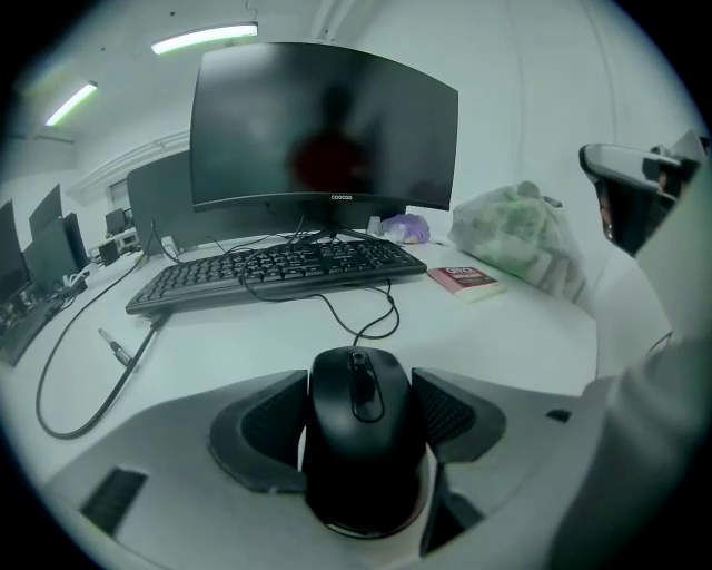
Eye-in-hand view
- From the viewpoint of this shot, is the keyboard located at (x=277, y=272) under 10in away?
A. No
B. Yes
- B
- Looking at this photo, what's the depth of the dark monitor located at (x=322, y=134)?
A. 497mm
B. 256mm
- B
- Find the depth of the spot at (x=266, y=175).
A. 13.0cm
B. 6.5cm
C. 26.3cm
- C
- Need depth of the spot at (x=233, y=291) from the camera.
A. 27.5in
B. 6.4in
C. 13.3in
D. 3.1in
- B
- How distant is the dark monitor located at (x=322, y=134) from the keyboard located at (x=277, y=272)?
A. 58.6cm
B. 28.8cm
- B
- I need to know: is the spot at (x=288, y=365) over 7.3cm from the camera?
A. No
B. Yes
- B
